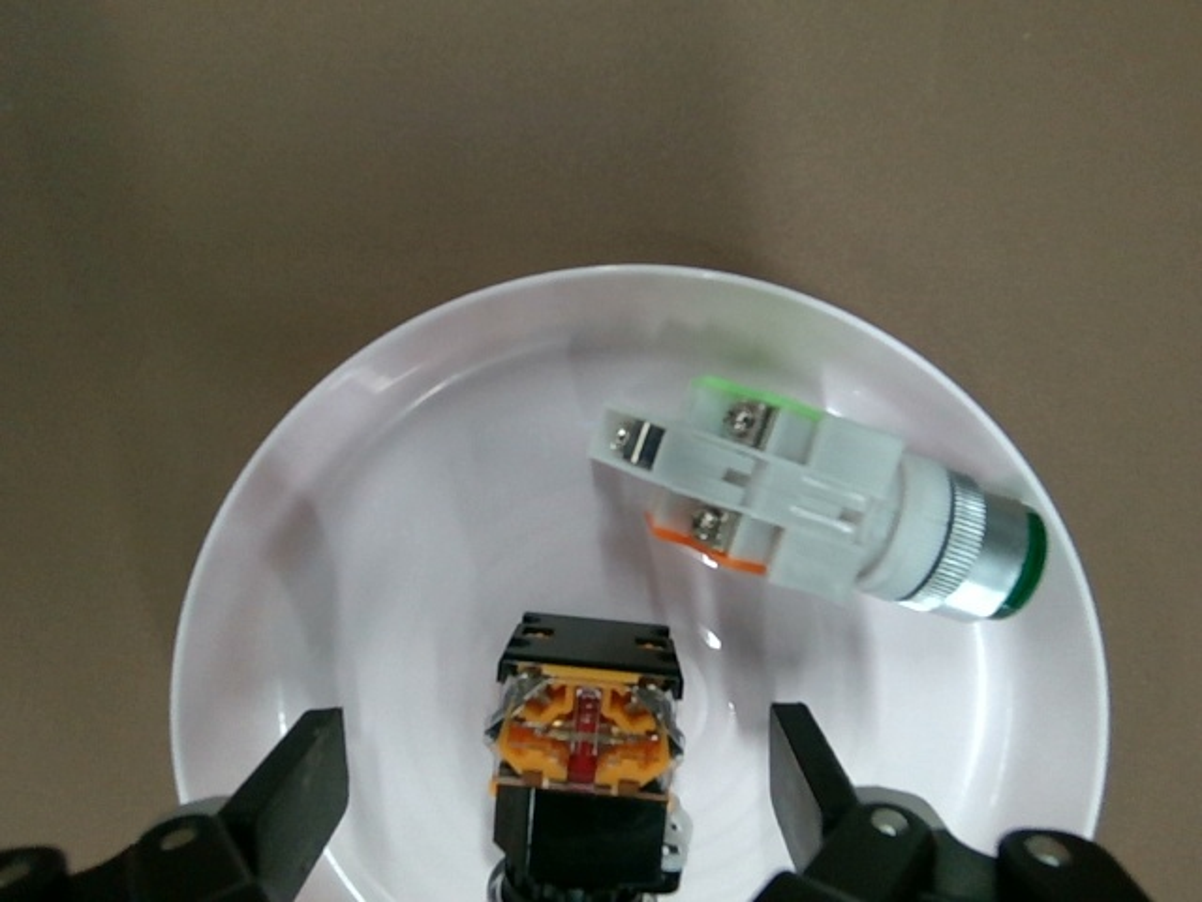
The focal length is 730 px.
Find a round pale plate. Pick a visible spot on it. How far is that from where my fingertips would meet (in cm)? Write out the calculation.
Where the fingertips would meet: pixel (557, 718), depth ≈ 16.4 cm
Round pale plate: pixel (427, 502), depth ≈ 15.1 cm
Ahead = object depth - fingertip depth = 15.1 - 16.4 = -1.3 cm
Right of the fingertips ≈ -2.6 cm
Down from the fingertips ≈ -5.0 cm
Total distance = √(ahead² + right² + down²) = √((-1.3)² + (-2.6)² + (-5.0)²) = 5.8 cm
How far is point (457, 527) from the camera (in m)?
0.153
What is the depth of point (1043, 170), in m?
0.147
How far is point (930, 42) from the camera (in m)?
0.145
